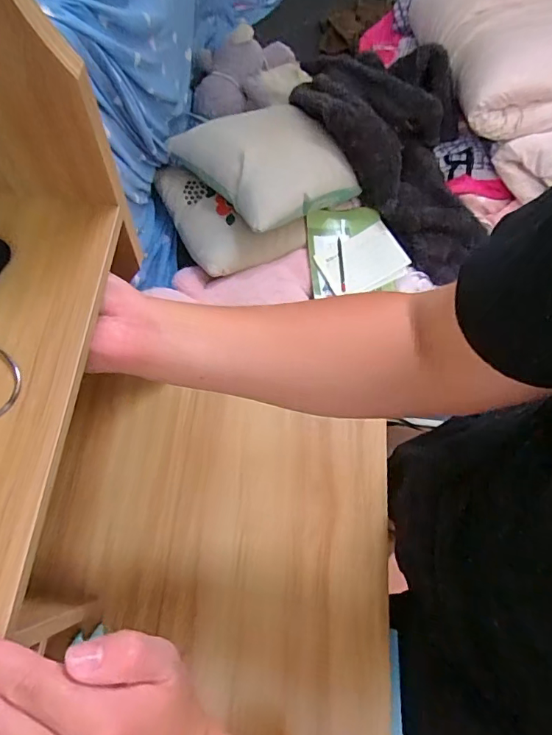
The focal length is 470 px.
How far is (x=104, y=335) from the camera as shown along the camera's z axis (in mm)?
356

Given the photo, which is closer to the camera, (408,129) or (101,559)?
(101,559)

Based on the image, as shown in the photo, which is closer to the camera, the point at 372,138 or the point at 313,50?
the point at 372,138

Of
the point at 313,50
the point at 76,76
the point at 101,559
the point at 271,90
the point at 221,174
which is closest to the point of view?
the point at 76,76

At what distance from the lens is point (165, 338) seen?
367mm

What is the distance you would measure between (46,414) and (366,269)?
0.92 m

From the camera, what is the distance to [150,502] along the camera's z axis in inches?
26.34

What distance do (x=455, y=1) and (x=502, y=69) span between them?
0.31m

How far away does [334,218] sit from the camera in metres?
1.12

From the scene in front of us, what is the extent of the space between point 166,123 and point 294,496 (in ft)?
3.00

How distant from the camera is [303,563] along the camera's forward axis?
0.66m

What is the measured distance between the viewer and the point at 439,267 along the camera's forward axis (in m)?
1.10

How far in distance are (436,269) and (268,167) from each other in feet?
1.48

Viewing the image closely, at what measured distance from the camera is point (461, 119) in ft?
3.71

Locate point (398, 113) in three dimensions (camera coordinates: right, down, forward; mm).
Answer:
(288, -600, 1095)

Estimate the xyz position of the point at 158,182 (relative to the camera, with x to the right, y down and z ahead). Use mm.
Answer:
(-282, -446, 1092)

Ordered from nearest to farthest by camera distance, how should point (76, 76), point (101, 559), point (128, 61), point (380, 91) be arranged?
point (76, 76) < point (101, 559) < point (128, 61) < point (380, 91)

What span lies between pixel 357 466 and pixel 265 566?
18.3 centimetres

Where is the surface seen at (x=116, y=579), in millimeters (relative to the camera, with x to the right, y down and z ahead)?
(-205, 269, 615)

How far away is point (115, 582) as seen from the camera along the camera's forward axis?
61.3cm

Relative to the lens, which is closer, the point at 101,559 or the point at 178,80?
the point at 101,559

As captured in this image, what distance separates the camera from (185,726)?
0.909ft

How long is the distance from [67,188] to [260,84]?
1.11 metres
